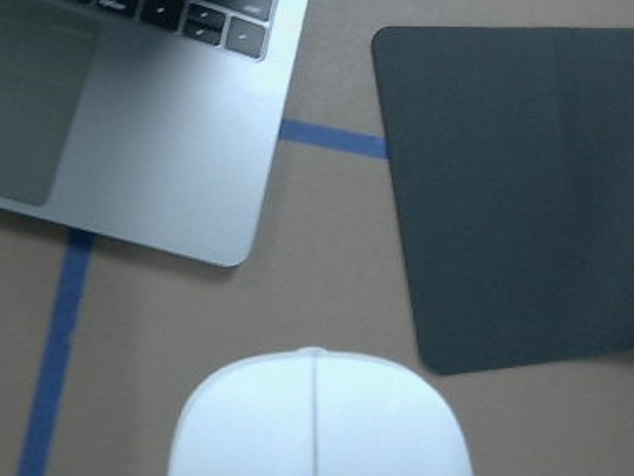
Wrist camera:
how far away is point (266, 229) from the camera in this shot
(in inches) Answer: 13.0 in
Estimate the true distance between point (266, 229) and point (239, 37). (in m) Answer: 0.087 m
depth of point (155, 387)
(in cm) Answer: 30.3 cm
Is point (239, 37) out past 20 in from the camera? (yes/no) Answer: no
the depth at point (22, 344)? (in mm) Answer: 290 mm
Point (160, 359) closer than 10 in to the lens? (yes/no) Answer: no
